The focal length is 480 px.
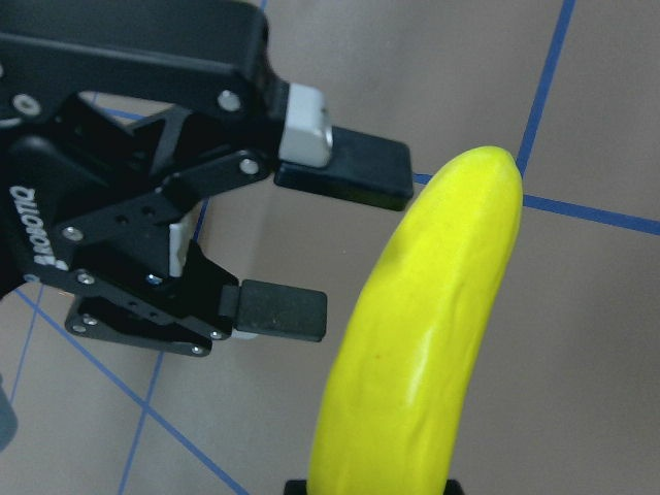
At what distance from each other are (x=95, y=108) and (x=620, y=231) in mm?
378

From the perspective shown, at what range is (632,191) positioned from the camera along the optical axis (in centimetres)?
37.2

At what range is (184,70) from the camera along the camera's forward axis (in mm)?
112

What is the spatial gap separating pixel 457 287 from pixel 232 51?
3.21 inches

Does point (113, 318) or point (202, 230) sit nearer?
point (113, 318)

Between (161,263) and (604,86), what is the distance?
1.274 feet

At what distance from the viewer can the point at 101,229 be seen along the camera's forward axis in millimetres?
152

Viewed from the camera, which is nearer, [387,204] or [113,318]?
[387,204]

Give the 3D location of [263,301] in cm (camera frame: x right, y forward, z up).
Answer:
(-3.0, 21.7, -2.5)

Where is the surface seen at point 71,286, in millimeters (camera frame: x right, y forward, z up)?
(-97, 179, -15)

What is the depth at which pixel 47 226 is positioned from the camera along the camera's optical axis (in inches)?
6.07

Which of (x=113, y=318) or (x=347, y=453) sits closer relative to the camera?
(x=347, y=453)

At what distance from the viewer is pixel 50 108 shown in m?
0.121

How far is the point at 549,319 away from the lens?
0.395 metres

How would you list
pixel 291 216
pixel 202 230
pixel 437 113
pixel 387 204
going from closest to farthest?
pixel 387 204 < pixel 437 113 < pixel 291 216 < pixel 202 230

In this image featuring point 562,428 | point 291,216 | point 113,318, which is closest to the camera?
point 113,318

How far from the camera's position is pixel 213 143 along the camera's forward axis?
0.452 ft

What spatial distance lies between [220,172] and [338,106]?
0.453 m

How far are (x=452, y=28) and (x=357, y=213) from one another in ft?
0.705

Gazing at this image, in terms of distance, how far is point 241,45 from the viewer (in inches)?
4.53

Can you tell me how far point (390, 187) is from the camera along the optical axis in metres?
0.149

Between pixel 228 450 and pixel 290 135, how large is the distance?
1.833 ft

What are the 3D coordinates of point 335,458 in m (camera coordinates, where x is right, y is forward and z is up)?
(0.001, 0.119, -0.053)
